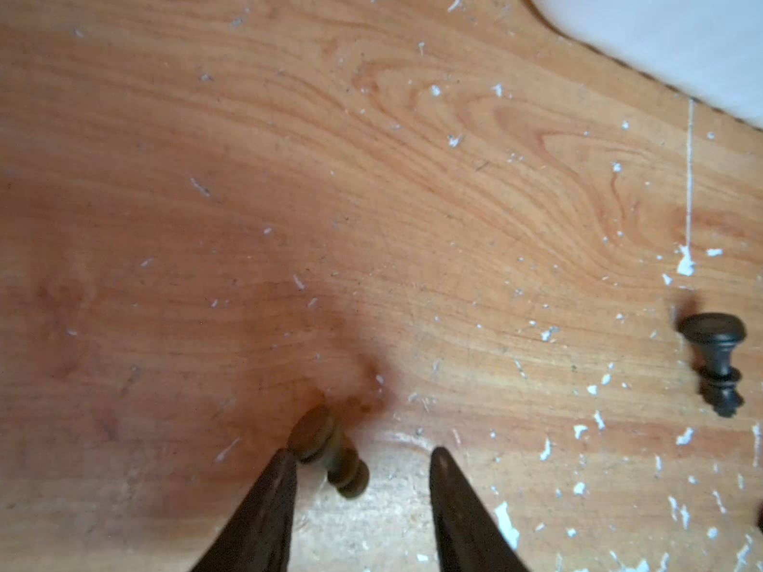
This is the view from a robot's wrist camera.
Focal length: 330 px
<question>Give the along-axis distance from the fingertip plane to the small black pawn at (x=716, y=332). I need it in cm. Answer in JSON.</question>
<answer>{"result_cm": 5.1}</answer>
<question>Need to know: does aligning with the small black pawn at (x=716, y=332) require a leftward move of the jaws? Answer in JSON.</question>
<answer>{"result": false}</answer>
